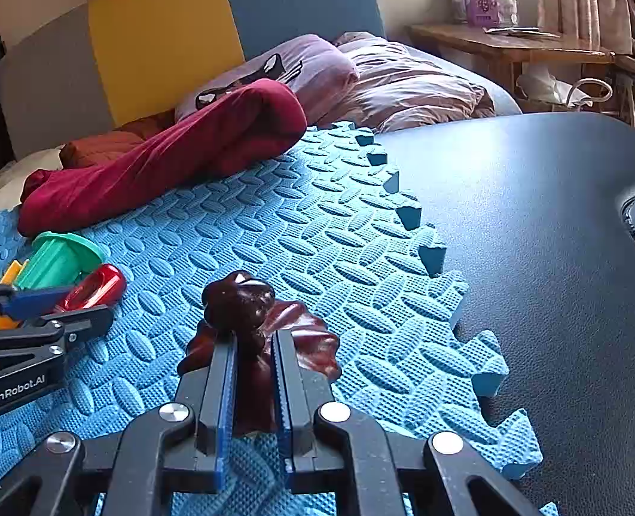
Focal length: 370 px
From the surface at <448, 46>, how far is the surface at <5, 289>? Tell me briefly. Around 1050 mm.
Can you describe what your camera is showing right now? My gripper's two dark fingers are around a glossy dark brown object on a blue textured foam mat, with a rolled red cloth, some colourful plastic items and part of another gripper to the left, and pillows and a wooden table behind.
Say which is more distant from the camera: the surface at <245, 123> or the dark brown ornament located at <255, 340>. Tell me briefly. The surface at <245, 123>, it's more distant.
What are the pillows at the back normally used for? They are normally used for resting your head on while sleeping or lying down.
Check: the surface at <448, 46> nearer than 670 mm to camera? Write 1 for yes and 0 for no. 0
